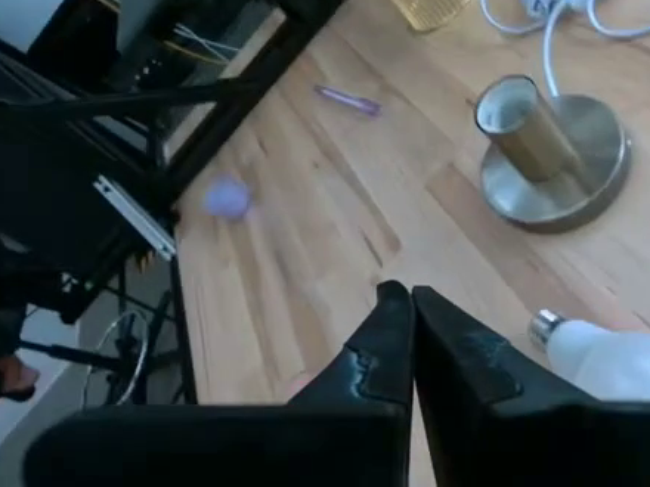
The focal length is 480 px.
### Rotating the image by a full turn, which half holds the stand at 551,139, right or left?
right

### Pushing it away from the image centre, which direction does the lightbulb go: right or left?
right

